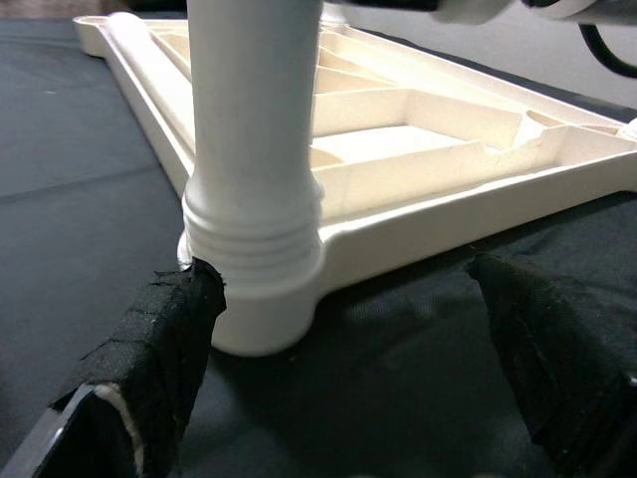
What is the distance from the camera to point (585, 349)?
65 millimetres

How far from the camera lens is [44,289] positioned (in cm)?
17.8

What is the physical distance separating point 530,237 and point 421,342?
0.10m

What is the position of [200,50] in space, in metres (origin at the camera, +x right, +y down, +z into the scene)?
(-0.030, -0.047, 0.102)

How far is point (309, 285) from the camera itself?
14.2 cm

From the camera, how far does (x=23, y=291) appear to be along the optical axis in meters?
0.18

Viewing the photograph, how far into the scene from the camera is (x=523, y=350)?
79 millimetres

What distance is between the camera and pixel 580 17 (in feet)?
0.47

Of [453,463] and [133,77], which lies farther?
[133,77]

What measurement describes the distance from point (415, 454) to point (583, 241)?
178mm

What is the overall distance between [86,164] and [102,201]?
0.166 feet

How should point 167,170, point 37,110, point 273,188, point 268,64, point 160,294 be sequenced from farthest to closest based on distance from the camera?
1. point 37,110
2. point 167,170
3. point 273,188
4. point 268,64
5. point 160,294

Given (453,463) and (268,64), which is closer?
(268,64)

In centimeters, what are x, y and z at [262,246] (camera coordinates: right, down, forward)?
(-1.9, 0.3, 12.8)

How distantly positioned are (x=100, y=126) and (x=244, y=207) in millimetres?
255

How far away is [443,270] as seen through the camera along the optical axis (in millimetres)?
205

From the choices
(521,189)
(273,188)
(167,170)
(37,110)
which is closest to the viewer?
(273,188)

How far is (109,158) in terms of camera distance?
0.909 feet

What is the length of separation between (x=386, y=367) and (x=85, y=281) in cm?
13.9

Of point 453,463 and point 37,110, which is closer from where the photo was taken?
point 453,463

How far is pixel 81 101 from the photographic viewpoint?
356 millimetres

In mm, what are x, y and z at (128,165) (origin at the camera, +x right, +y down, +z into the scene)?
(-129, -48, 272)
